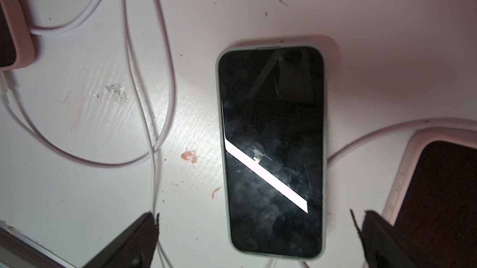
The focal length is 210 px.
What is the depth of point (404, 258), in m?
0.068
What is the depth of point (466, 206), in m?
0.148
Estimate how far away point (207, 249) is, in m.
0.187
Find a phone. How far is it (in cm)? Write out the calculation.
Position in the image: (271, 80)
Opposite edges: (269, 47), (276, 256)
Apparent size = √((276 − 269)² + (256 − 47)²) = 209 px
Physical size ≈ 14.5 cm
Distance from the camera = focal length × physical size / apparent size = 210 × 14.5 / 209 = 14.6 cm
